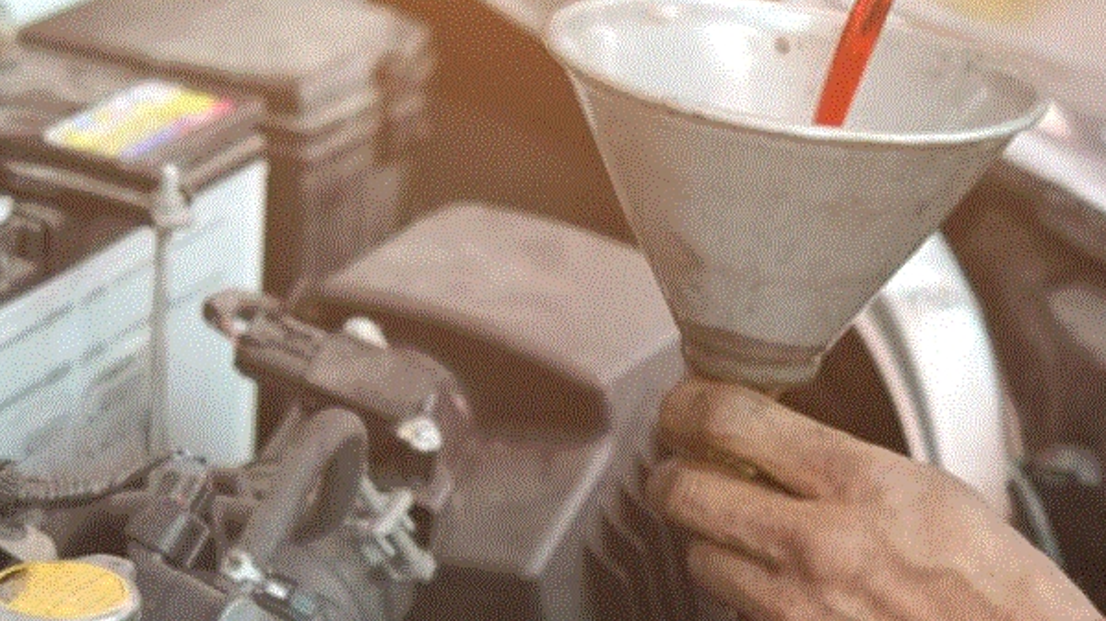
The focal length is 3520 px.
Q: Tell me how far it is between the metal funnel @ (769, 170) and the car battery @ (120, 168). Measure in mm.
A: 404
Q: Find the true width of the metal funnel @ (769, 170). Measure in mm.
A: 144
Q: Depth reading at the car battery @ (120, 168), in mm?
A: 1427
